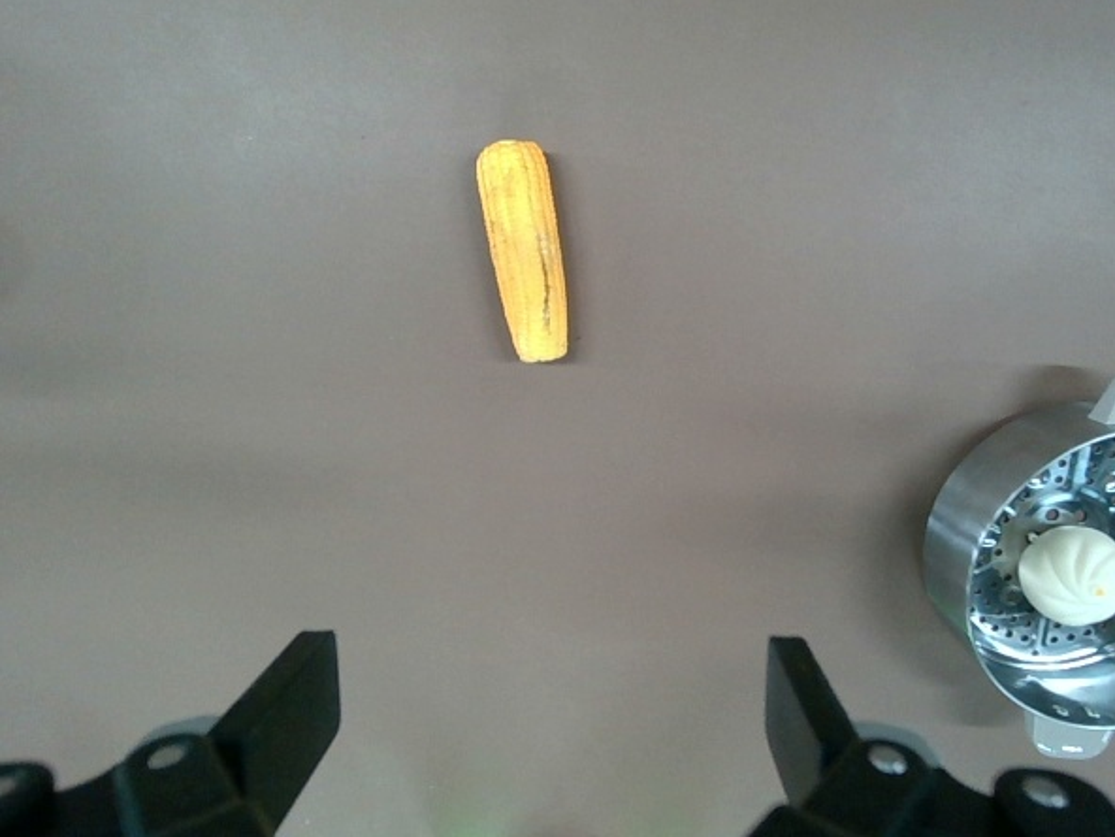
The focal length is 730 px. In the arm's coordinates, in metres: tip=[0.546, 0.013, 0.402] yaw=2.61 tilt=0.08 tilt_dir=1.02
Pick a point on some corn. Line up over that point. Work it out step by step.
Corn: at (522, 251)
Where the gripper would land: (588, 362)
Offset right in the image ~ -0.043 m
Offset up in the image ~ 0.086 m
Image right, in the arm's axes = (cos(yaw), sin(yaw)) = (cos(2.61), sin(2.61)) = (-0.862, 0.507)
Image up, in the arm's axes = (-sin(yaw), cos(yaw)) = (-0.507, -0.862)
Move = offset right * image right + offset up * image up = -0.043 * (-0.862, 0.507) + 0.086 * (-0.507, -0.862) = (-0.007, -0.096) m
Goal = tip + move = (0.546, 0.013) + (-0.007, -0.096) = (0.539, -0.083) m
Length of the move = sqrt((-0.007)**2 + (-0.096)**2) = 0.096 m
Lined up before the move (within 0.02 m)? 0.096 >= 0.02, so no
